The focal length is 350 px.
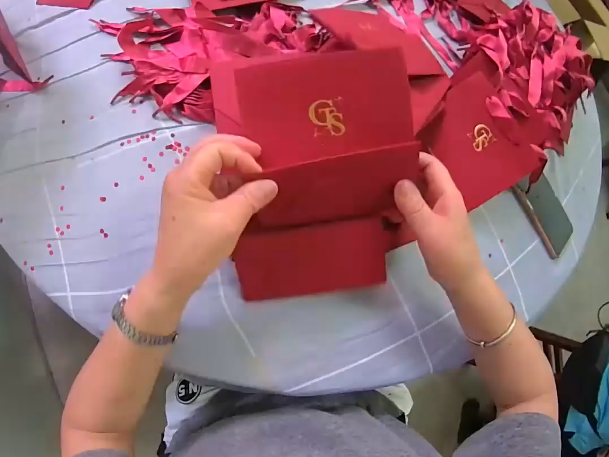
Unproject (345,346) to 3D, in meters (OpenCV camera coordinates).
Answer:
(0.045, 0.123, 0.346)

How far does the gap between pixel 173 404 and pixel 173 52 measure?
1.647 ft

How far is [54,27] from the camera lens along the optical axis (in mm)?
370

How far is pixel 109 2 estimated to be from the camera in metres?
0.40

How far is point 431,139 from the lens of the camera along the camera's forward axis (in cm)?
41.0

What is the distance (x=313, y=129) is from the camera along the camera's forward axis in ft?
0.89

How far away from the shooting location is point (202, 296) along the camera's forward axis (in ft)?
1.09

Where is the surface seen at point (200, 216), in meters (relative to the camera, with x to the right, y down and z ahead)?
(-0.070, -0.008, 0.226)

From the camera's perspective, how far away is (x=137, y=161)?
349 mm

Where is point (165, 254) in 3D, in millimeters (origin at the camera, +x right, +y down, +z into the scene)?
(-95, 19, 226)

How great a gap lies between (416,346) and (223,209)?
0.26m

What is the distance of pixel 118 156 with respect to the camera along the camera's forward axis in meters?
0.35

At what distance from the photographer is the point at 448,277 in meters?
0.28

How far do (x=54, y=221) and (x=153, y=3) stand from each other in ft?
1.17

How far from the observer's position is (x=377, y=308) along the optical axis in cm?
35.7
